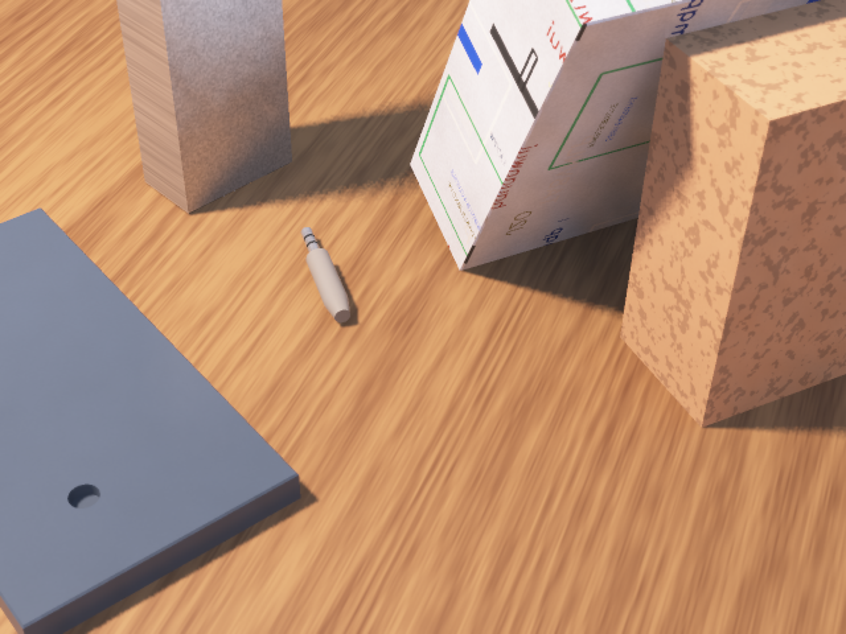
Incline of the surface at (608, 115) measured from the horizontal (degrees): 64°
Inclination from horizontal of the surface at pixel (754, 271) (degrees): 90°
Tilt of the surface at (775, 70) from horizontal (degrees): 0°
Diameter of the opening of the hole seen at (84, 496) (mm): 8 mm
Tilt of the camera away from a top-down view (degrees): 49°
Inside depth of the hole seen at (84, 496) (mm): 4 mm
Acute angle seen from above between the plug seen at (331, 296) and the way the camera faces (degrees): 19°
